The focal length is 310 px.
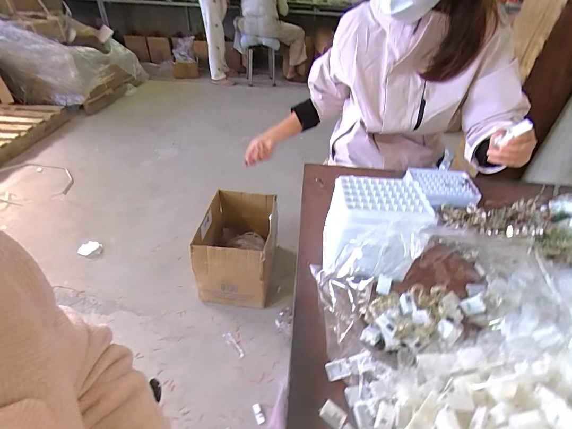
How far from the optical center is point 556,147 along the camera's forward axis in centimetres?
107.3

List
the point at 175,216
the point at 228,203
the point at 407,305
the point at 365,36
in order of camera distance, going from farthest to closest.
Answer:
the point at 175,216, the point at 228,203, the point at 365,36, the point at 407,305

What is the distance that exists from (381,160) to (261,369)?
803mm

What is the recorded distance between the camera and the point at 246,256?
110.1 centimetres

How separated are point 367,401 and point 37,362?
318 millimetres

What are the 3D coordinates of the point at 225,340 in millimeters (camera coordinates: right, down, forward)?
(-225, 465, 1151)

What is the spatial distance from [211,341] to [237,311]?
14.6 cm

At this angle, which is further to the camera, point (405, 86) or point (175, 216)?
point (175, 216)

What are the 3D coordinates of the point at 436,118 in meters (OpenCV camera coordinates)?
(0.393, -0.251, 0.813)

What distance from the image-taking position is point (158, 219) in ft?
5.457

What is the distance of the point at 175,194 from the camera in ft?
5.734

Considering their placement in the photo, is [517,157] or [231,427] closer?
[517,157]

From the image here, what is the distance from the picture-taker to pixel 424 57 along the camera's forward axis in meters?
0.764

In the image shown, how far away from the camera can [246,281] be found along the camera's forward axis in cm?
115.4

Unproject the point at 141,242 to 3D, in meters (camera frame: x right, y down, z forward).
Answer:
(-0.724, 0.140, 1.561)

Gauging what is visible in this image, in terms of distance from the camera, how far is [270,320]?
1.202 meters

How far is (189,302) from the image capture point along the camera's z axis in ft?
4.150

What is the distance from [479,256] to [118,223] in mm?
1683

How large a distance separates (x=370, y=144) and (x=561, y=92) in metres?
0.737

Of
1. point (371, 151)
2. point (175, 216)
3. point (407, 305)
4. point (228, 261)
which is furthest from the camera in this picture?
point (175, 216)

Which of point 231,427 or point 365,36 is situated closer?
point 365,36

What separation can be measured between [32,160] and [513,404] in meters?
2.555

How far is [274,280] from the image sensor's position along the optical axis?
4.831ft
